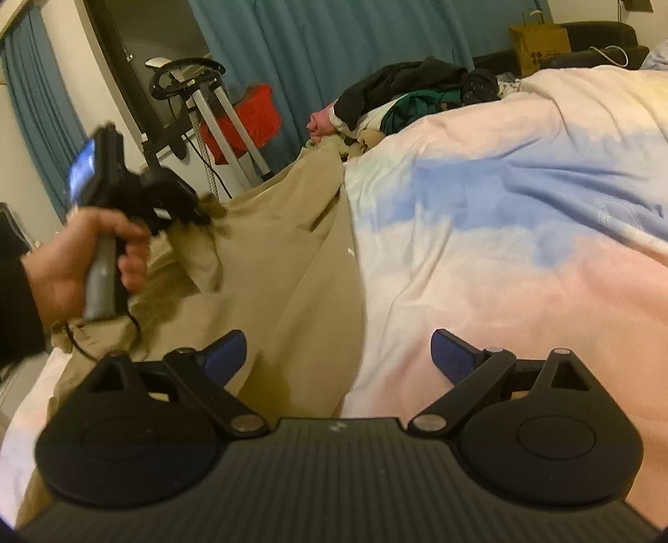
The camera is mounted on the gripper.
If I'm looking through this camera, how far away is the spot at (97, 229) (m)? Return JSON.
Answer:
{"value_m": 0.20}
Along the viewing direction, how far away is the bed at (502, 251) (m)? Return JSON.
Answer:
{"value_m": 0.18}
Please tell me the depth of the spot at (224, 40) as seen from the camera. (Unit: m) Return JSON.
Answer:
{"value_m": 1.04}
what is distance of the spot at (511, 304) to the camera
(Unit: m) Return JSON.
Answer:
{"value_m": 0.15}
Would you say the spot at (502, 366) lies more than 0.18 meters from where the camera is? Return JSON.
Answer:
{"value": false}
